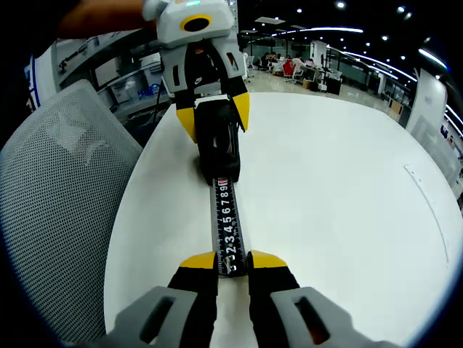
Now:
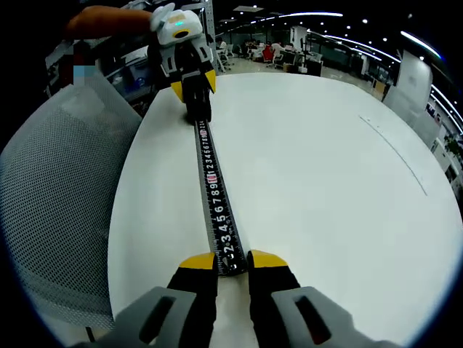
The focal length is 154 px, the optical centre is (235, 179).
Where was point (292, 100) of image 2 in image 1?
[340, 143]
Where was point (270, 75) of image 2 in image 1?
[303, 98]
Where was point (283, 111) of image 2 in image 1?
[336, 166]
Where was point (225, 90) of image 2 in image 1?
[254, 117]
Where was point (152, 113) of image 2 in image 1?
[155, 143]
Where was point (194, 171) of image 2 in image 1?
hidden
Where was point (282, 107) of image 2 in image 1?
[332, 157]
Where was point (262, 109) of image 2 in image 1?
[310, 161]
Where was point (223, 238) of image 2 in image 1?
moved
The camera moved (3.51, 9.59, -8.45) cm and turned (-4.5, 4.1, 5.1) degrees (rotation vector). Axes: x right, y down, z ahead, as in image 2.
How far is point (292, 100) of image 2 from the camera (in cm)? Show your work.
In image 1: (340, 143)
Lens distortion: too large to triangulate
Estimated depth: about 34.1 cm
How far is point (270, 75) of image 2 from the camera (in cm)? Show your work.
In image 1: (303, 98)
Lens distortion: too large to triangulate
Estimated depth: about 53.1 cm
